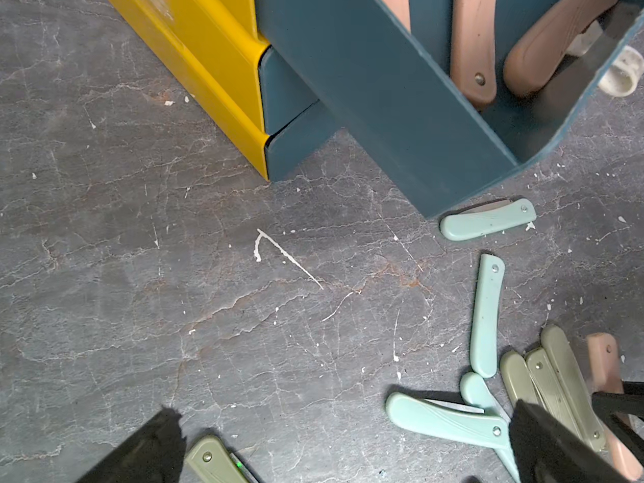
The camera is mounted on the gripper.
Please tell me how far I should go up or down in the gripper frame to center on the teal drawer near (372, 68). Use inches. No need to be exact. 3 up
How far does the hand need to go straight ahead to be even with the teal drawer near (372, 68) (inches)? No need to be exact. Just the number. 2
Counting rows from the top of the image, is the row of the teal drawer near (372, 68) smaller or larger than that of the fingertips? smaller
